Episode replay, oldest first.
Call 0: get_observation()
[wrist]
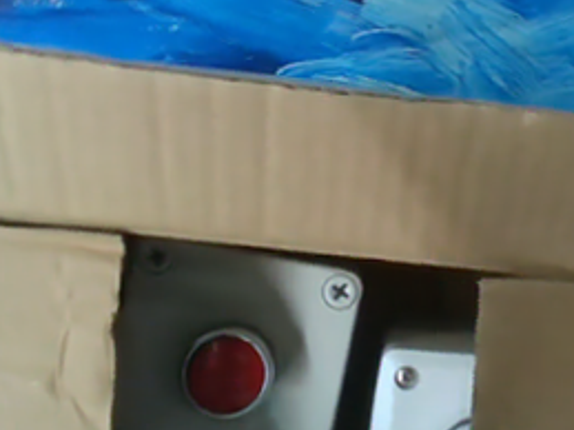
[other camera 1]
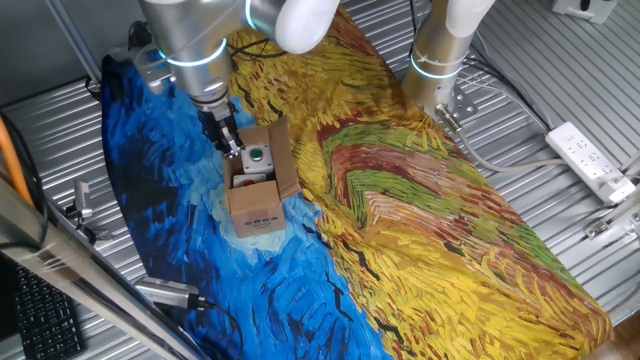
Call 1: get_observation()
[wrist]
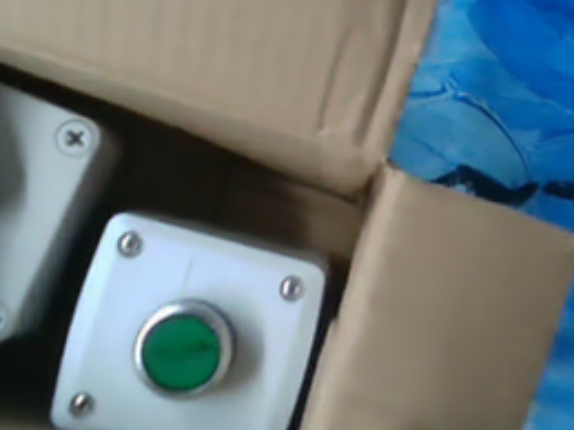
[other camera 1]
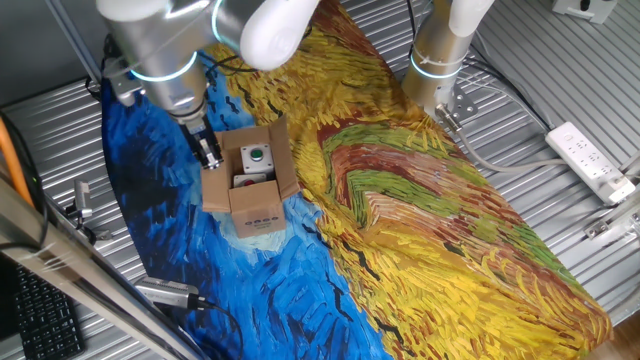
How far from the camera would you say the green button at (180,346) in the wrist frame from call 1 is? 0.313 metres
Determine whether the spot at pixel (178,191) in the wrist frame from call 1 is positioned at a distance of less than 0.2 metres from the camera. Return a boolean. false
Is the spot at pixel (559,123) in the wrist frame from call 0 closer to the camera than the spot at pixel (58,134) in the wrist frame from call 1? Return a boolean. true
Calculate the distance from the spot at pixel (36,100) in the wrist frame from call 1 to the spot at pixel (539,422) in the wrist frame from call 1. 0.223 metres
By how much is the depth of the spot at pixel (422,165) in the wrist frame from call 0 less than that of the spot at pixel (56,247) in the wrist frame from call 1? 0.075 metres
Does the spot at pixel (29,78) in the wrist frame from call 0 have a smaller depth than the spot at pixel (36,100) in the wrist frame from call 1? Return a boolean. true
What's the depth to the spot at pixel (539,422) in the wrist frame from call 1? 0.391 metres
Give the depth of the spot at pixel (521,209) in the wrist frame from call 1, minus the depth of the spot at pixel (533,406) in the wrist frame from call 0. 0.143 metres
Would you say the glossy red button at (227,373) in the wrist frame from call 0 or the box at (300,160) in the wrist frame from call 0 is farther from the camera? the glossy red button
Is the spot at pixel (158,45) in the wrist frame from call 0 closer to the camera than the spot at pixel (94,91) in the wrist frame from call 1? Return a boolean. false
